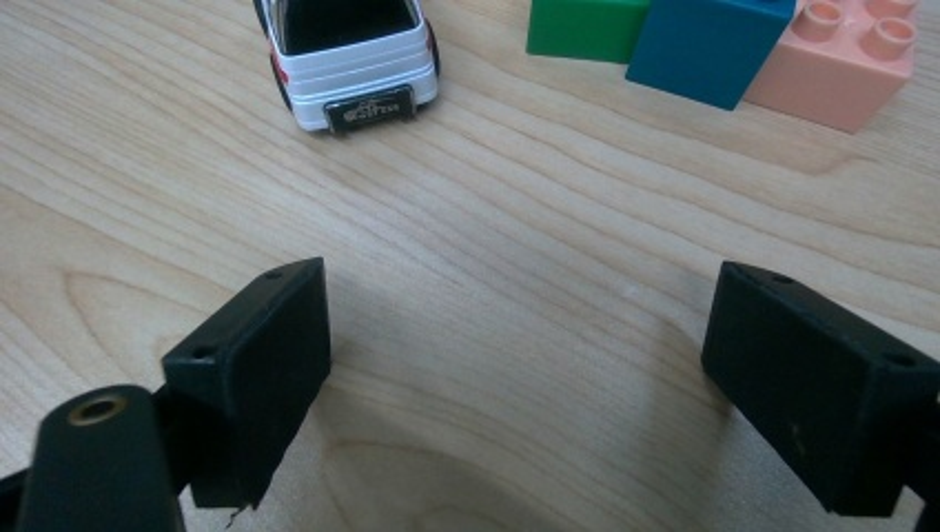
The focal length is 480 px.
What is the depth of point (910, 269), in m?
0.111
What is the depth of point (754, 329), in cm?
7.6
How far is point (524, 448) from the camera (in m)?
0.093
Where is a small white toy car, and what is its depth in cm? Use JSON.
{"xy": [353, 47], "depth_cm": 11.2}
